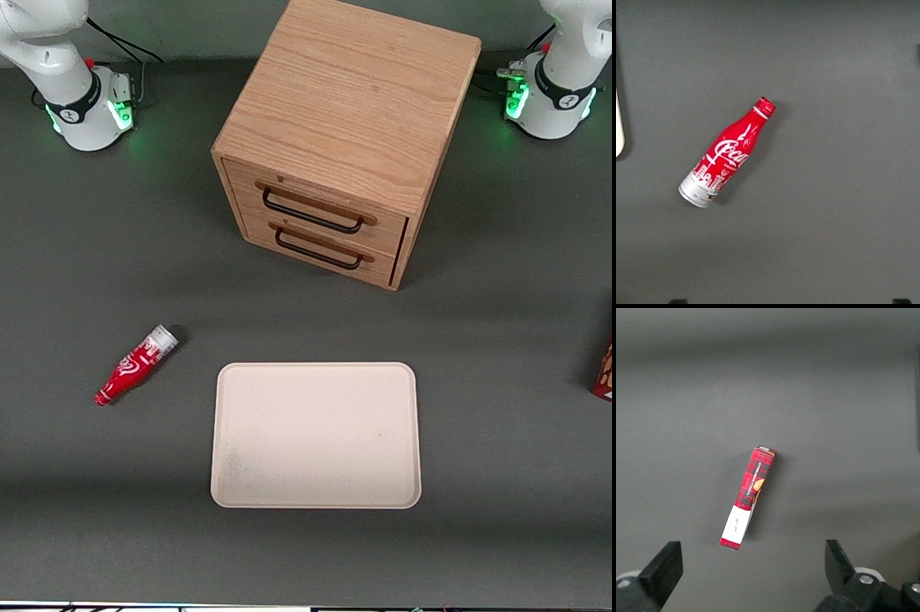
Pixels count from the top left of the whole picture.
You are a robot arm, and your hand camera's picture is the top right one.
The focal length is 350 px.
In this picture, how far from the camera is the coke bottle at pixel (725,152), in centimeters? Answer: 48.9 centimeters
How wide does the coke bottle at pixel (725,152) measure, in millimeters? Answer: 51 millimeters
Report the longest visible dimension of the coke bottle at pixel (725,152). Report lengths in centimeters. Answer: 18.9 centimeters
